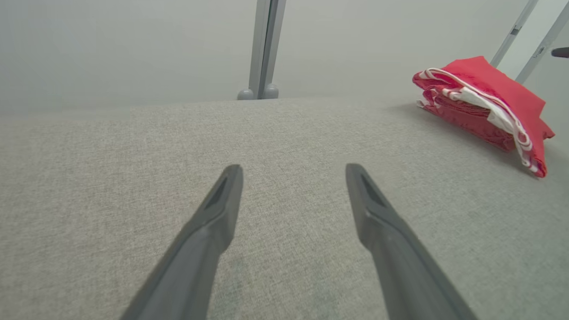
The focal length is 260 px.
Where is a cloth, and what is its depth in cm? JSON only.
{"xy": [482, 101], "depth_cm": 30.5}
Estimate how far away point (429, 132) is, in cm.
33.1
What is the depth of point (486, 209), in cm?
22.7
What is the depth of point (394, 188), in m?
0.223
